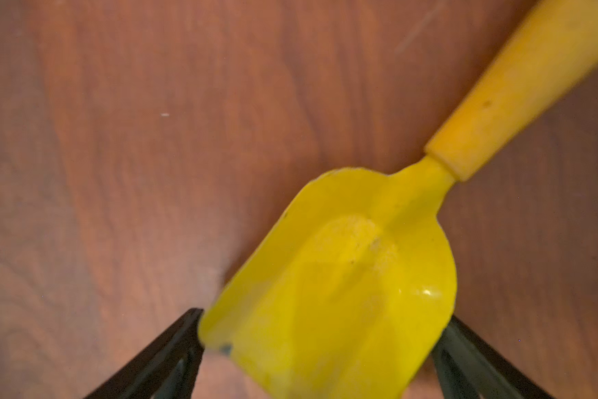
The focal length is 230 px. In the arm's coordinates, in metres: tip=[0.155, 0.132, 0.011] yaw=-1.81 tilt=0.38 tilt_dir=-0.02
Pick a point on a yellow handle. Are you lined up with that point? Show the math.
Yellow handle: pixel (580, 21)
Where the gripper would land: (321, 313)
Error right in the picture ~ 0.077 m
Error up in the picture ~ 0.099 m
Picture right, in the arm's axes = (cos(yaw), sin(yaw)) = (cos(-1.81), sin(-1.81)) = (-0.237, -0.972)
Picture up, in the arm's axes = (-sin(yaw), cos(yaw)) = (0.972, -0.237)
Move = error right * picture right + error up * picture up = 0.077 * (-0.237, -0.972) + 0.099 * (0.972, -0.237) = (0.078, -0.098) m
Target = tip + move = (0.155, 0.132) + (0.078, -0.098) = (0.233, 0.034) m
Length of the move = sqrt(0.078**2 + (-0.098)**2) = 0.125 m
Lined up (within 0.02 m)? 0.125 >= 0.02, so no
